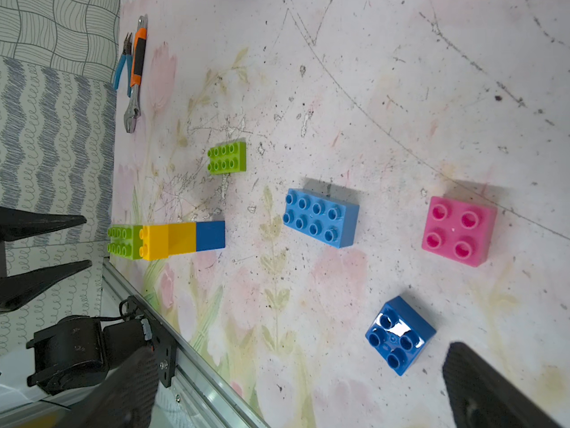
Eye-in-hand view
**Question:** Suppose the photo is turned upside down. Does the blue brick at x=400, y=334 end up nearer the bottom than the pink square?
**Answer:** no

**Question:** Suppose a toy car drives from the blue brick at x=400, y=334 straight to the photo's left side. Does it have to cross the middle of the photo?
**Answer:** yes

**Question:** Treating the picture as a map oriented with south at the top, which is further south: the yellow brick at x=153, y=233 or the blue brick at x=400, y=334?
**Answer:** the yellow brick

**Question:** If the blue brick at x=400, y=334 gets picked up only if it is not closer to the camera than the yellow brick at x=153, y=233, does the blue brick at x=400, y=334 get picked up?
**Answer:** no

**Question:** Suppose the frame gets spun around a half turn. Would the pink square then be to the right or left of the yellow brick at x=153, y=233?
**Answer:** left

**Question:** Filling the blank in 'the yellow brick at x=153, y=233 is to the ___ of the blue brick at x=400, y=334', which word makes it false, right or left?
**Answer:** right

